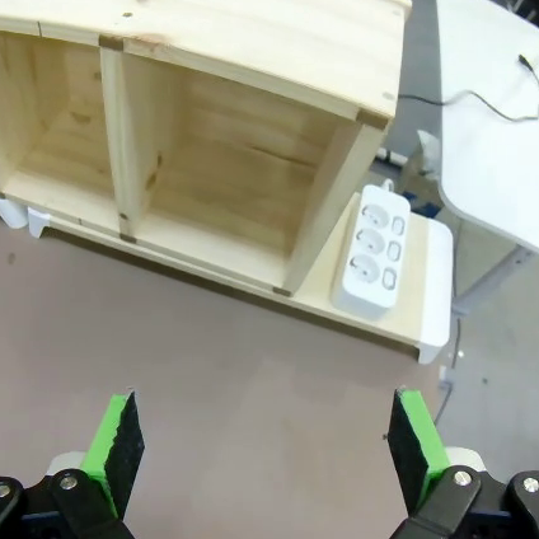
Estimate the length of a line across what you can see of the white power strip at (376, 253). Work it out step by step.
Real size ≈ 7.2 cm
Edge pixels: (348, 246), (404, 260)
Size in pixels = √((404 - 348)² + (260 - 246)²) = 58 px
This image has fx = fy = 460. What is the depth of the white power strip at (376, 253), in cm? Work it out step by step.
Depth = focal length × real size / size in pixels = 460 × 7.2 / 58 = 57.1 cm
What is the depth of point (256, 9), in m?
0.320
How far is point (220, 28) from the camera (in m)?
0.300
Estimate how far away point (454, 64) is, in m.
1.023
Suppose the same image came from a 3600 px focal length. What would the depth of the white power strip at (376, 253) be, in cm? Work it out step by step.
Depth = focal length × real size / size in pixels = 3600 × 7.2 / 58 = 446.9 cm
